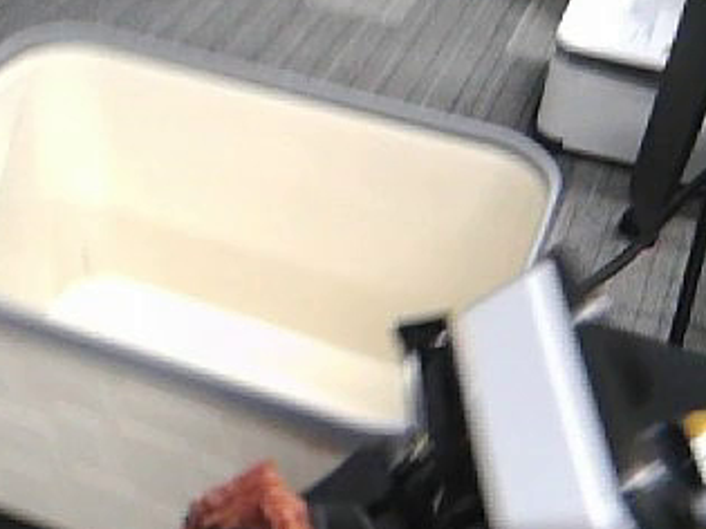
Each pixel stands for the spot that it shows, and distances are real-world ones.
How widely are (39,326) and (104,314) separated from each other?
0.264 meters

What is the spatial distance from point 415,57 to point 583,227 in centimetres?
62.7

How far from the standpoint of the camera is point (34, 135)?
73.5 centimetres

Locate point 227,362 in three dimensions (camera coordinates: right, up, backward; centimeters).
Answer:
(-8.8, -6.8, -76.8)

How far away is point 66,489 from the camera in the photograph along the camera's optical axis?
62.9 centimetres

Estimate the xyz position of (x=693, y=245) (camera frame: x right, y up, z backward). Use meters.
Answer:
(0.466, 0.025, -1.556)

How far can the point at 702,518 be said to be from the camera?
0.302 metres

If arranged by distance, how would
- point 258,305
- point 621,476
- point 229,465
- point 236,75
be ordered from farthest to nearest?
point 258,305 > point 236,75 > point 229,465 > point 621,476

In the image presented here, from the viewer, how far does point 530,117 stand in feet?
7.444

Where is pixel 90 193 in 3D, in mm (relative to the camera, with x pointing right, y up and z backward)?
(-188, 51, -784)

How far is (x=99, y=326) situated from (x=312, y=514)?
0.694m

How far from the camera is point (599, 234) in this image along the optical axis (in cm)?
199.4

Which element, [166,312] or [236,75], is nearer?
[236,75]

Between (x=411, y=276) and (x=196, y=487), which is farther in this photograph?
(x=411, y=276)

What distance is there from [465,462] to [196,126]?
0.450 m

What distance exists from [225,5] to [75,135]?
1844mm

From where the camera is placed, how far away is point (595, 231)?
199.3 centimetres

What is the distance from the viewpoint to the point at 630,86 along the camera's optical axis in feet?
6.682

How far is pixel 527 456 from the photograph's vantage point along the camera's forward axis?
11.95 inches

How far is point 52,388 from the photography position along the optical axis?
0.566 metres

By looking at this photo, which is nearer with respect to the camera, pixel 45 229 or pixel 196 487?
pixel 196 487

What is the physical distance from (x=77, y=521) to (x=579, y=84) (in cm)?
161.5

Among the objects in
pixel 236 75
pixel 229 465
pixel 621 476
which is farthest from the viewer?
pixel 236 75
